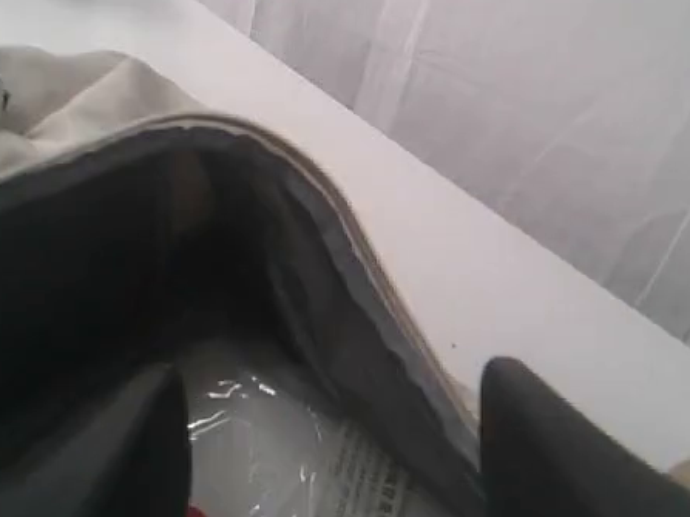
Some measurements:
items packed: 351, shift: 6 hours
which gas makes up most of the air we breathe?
nitrogen
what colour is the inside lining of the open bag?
the lining is dark grey.
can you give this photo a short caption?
looking into an open fabric bag
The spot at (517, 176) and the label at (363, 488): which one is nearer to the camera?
The label at (363, 488).
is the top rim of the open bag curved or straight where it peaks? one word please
curved
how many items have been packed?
351 items
